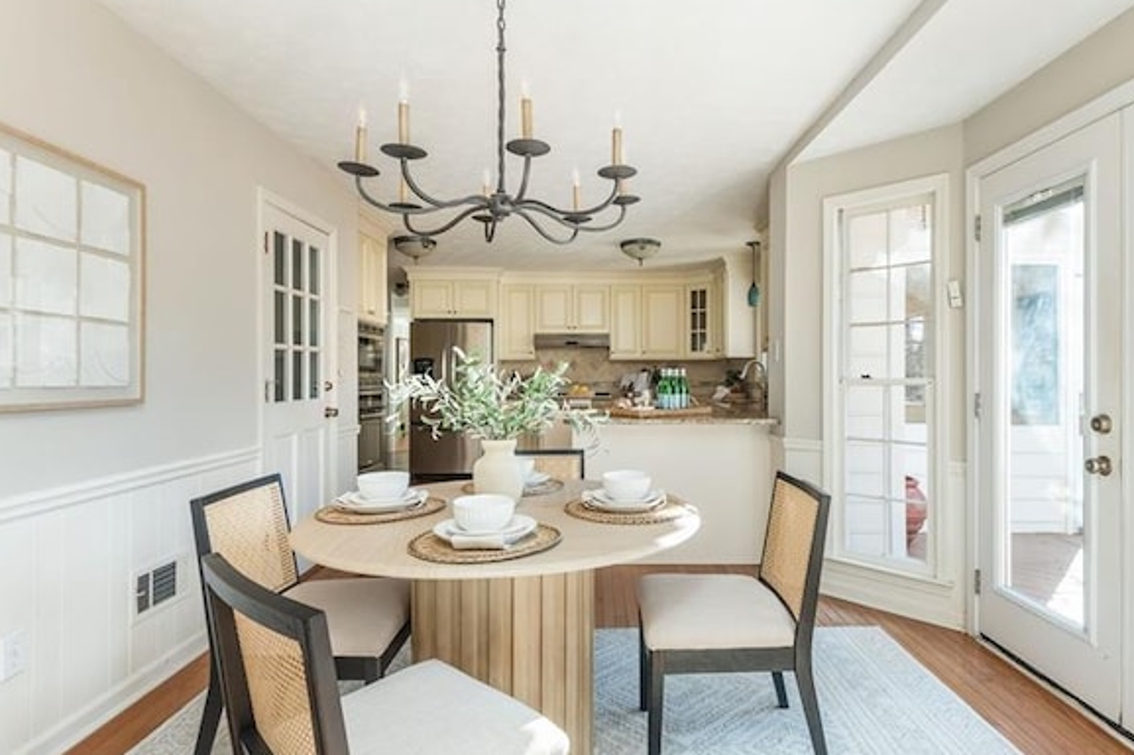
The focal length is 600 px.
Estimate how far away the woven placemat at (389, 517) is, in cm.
174.1
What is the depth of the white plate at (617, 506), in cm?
181.7
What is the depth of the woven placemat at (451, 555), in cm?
138.8
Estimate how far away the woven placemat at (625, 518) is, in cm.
174.6
